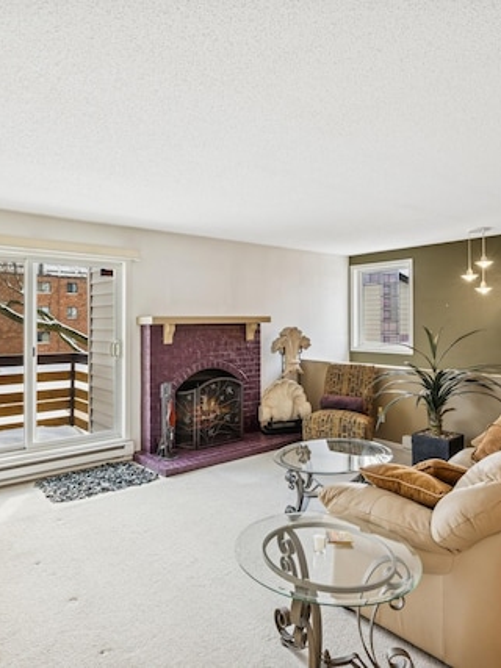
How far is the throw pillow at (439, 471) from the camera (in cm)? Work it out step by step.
Edges: (415, 463), (456, 484)
Real span ≈ 21.6 cm
Apparent span = √((456 − 415)² + (484 − 463)²) = 46 px
Focal length ≈ 460 px
Depth = focal length × real span ÷ apparent span = 460 × 21.6 ÷ 46 = 216.0 cm
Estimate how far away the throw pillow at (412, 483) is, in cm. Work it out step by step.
Edges: (367, 466), (444, 496)
Real span ≈ 35.0 cm
Apparent span = √((444 − 367)² + (496 − 466)²) = 83 px
Depth = focal length × real span ÷ apparent span = 460 × 35.0 ÷ 83 = 194.0 cm
